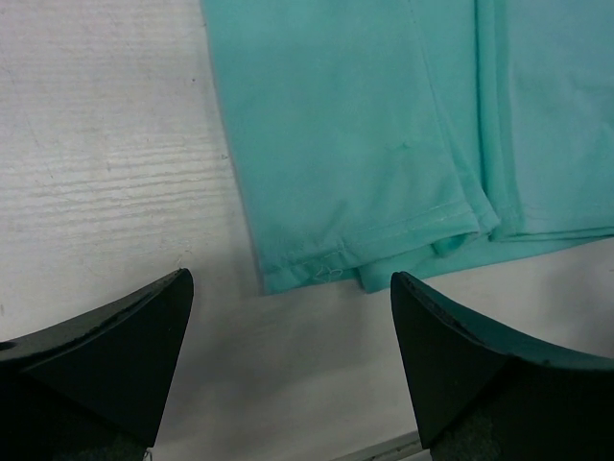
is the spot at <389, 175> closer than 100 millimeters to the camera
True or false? False
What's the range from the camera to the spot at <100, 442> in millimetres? 84
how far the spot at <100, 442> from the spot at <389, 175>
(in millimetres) 145
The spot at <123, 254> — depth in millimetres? 153
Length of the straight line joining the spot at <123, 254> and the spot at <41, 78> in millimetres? 75
